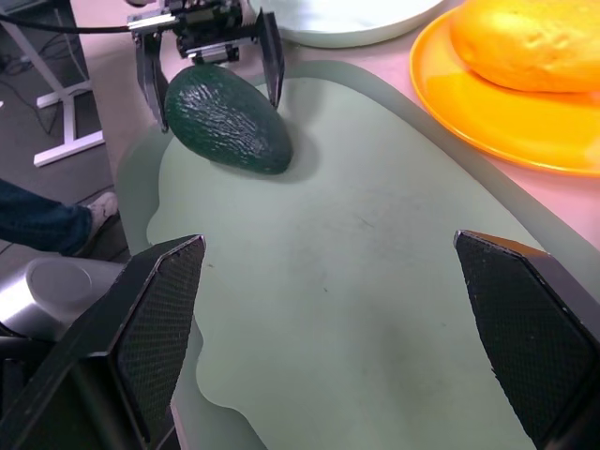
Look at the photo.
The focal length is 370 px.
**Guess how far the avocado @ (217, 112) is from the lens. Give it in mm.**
215 mm

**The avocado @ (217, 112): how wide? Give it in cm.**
5.3 cm

